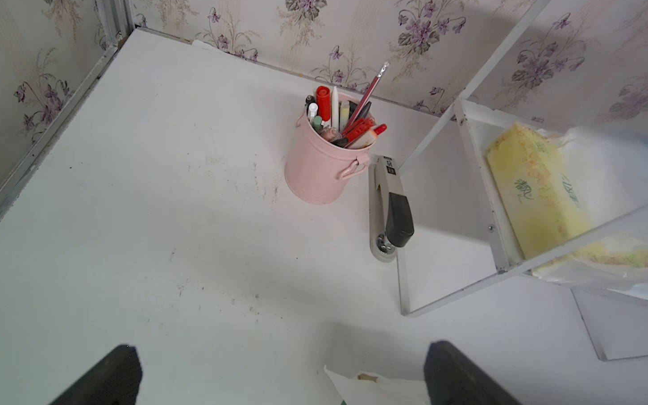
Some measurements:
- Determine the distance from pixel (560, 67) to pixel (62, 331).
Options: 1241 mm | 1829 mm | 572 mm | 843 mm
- 843 mm
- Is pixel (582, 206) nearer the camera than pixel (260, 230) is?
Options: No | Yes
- Yes
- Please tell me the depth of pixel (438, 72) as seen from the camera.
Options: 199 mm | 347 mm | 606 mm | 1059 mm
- 606 mm
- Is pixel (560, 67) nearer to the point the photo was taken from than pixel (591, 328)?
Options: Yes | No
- No
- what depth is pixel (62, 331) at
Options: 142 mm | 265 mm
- 265 mm
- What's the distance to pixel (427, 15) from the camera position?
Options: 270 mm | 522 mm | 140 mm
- 522 mm
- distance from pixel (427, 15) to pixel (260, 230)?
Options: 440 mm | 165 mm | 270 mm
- 440 mm
